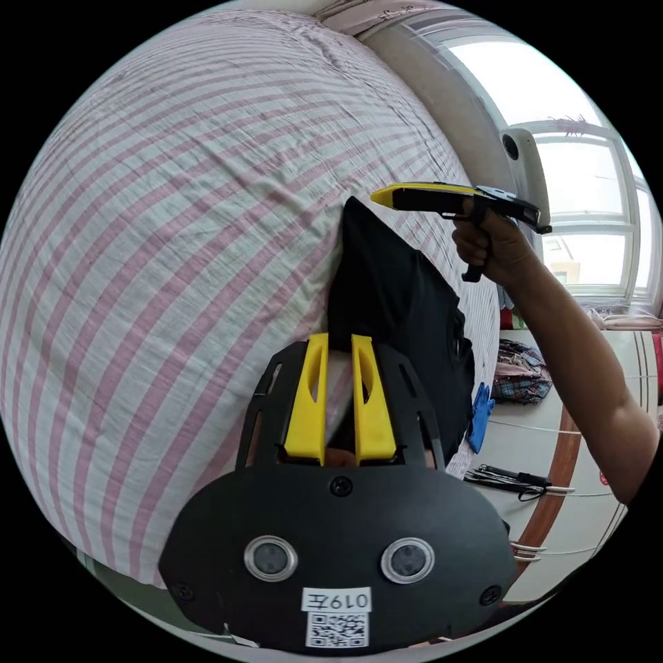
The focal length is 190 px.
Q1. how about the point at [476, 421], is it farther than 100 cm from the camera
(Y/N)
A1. N.

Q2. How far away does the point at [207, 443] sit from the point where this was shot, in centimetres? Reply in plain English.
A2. 12.1 cm or so.

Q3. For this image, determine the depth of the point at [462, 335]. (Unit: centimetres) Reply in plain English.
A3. Close to 43.2 cm.

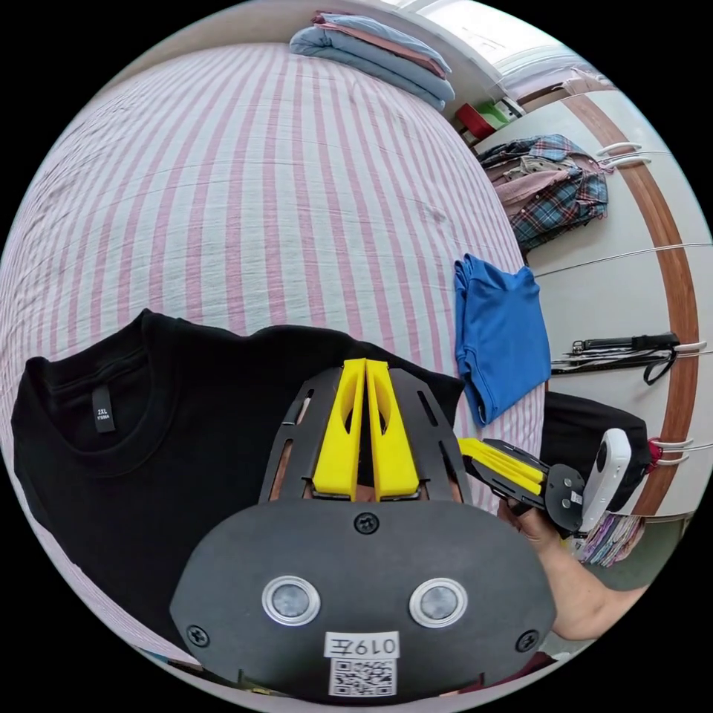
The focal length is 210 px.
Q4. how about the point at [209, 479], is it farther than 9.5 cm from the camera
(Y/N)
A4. Y.

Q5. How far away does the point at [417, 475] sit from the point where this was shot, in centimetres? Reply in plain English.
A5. 6.3 cm or so.

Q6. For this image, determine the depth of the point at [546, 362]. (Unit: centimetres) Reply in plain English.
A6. Close to 38.1 cm.

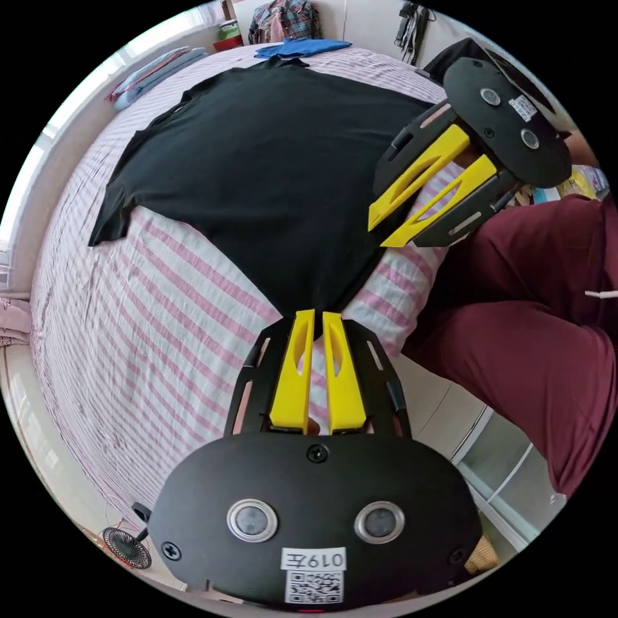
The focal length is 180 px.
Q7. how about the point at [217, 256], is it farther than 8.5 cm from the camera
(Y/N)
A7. Y.

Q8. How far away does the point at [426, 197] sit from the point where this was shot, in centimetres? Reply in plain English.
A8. 17.9 cm or so.

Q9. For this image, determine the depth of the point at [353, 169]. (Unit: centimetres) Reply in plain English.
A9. Close to 18.0 cm.

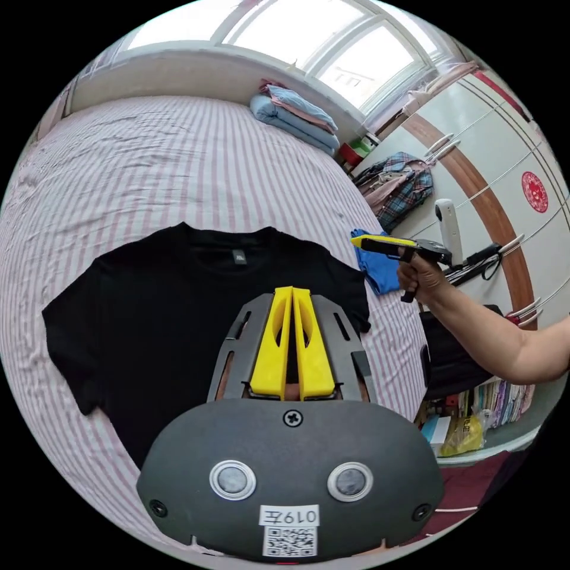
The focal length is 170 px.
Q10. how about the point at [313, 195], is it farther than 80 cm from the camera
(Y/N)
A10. N.

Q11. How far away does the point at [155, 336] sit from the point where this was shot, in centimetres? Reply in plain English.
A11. 18.5 cm or so.

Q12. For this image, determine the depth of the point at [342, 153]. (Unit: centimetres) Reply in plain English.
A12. Close to 147.2 cm.

